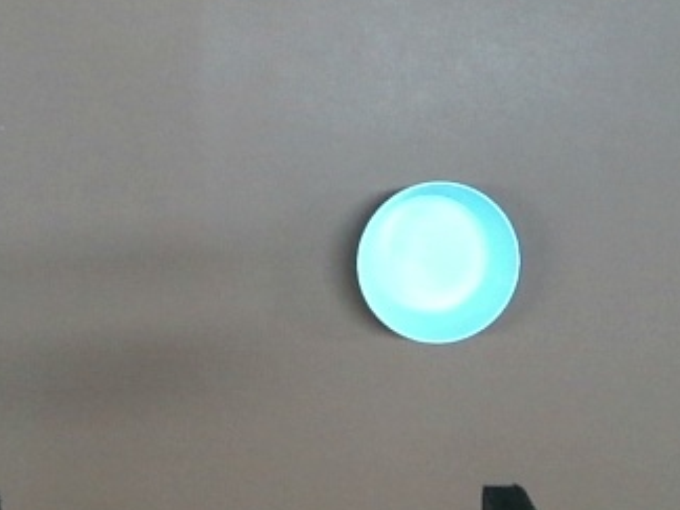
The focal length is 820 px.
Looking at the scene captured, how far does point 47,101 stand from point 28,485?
1.024ft

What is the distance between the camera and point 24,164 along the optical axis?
24.35 inches

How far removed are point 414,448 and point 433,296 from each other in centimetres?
12.7

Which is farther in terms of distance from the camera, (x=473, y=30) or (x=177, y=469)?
(x=177, y=469)

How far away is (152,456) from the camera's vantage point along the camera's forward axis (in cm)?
66.2

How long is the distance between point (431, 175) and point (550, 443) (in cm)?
24.0

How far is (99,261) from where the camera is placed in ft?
2.08

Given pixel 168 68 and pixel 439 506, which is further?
pixel 439 506

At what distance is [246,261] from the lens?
2.101ft

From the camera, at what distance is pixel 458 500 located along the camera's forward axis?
0.68 metres

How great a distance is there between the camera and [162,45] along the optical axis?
2.000ft

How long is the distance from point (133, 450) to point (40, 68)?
31.3 cm

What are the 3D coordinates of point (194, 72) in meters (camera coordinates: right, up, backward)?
(-0.113, 0.141, -0.614)

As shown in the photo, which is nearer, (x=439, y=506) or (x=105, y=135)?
(x=105, y=135)

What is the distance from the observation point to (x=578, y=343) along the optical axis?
2.183 feet

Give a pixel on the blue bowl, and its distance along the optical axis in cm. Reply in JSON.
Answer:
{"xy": [437, 261], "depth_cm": 64.3}

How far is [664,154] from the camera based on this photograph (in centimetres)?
64.5

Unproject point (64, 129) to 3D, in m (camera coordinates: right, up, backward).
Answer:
(-0.215, 0.098, -0.616)
